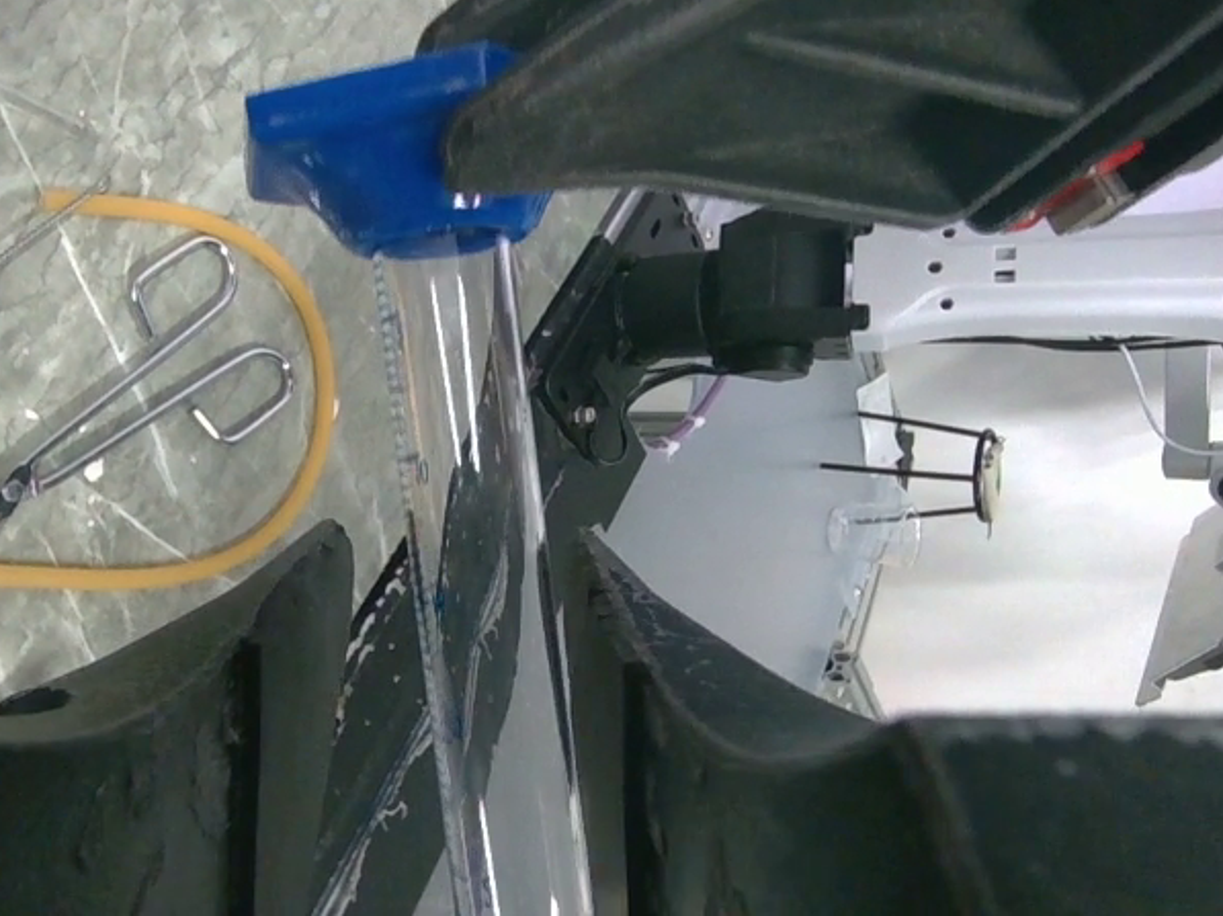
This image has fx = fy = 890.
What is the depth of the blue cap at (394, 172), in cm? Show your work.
Actual span ≈ 2.4 cm
Opposite edges: (370, 68), (414, 258)
Span in the image = sqrt((414 - 370)^2 + (258 - 68)^2) = 195 px
Depth = focal length * actual span / span in the image = 890 * 2.4 / 195 = 11.0 cm
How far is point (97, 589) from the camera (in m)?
0.308
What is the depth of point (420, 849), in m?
0.423
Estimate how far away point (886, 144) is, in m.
0.123
